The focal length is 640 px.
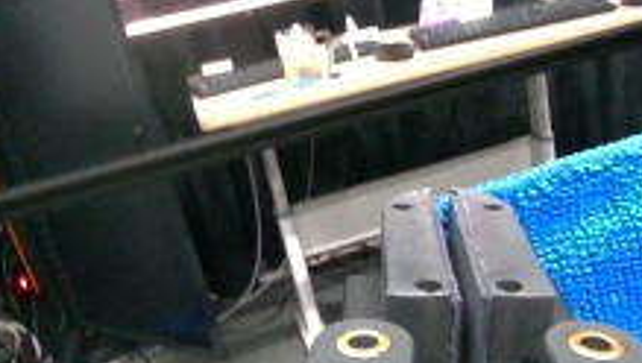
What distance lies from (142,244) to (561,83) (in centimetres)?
150.4

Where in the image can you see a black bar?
[271,133]

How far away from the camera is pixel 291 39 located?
1201 millimetres

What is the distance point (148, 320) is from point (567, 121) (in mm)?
1554

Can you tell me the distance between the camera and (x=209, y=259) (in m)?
1.966

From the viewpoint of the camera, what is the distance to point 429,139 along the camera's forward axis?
205.9 centimetres

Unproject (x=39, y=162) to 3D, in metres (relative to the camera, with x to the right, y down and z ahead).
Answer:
(-0.698, -0.046, 1.662)

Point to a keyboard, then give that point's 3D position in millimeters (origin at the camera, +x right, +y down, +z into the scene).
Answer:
(505, 16), at (404, -360, 1367)

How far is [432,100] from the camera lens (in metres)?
1.025

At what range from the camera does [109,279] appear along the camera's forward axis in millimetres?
1676

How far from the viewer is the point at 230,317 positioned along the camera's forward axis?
1937 millimetres

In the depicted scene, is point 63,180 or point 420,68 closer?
point 63,180

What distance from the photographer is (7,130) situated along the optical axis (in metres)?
1.693

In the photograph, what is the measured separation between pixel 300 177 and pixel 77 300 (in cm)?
71.0

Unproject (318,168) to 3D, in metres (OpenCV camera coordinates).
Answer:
(-0.004, -0.039, 1.971)

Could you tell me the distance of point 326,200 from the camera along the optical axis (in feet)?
5.443

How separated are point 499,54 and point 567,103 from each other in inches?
46.26

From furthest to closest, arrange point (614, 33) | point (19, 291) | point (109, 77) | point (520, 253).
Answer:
1. point (19, 291)
2. point (109, 77)
3. point (614, 33)
4. point (520, 253)

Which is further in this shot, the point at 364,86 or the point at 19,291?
the point at 19,291
